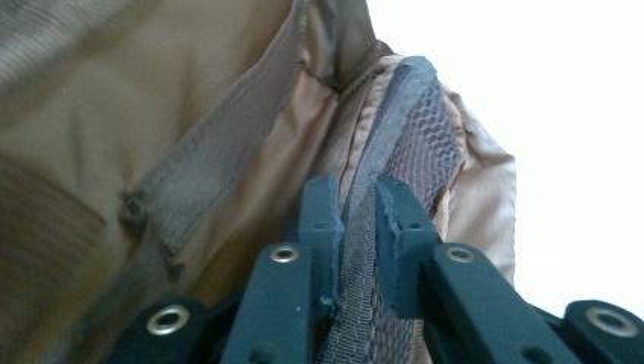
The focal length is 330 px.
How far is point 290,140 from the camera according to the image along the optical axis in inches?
6.31

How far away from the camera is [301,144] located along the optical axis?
0.16 meters

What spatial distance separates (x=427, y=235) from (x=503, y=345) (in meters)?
0.03

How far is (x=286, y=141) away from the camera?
0.16 m

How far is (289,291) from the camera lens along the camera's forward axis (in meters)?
0.06

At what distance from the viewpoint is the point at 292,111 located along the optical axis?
0.17 metres

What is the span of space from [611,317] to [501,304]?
0.02 meters

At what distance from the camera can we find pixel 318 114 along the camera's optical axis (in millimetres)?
167

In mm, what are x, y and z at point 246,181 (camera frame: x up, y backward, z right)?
(0, -143, -33)

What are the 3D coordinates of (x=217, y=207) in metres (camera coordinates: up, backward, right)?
(-0.010, -0.132, -0.042)

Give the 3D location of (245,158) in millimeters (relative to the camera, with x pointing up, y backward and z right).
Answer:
(11, -146, -34)

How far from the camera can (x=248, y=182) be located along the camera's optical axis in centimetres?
14.3

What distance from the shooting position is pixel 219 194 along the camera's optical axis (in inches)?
5.23

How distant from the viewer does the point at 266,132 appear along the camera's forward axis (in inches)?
6.22
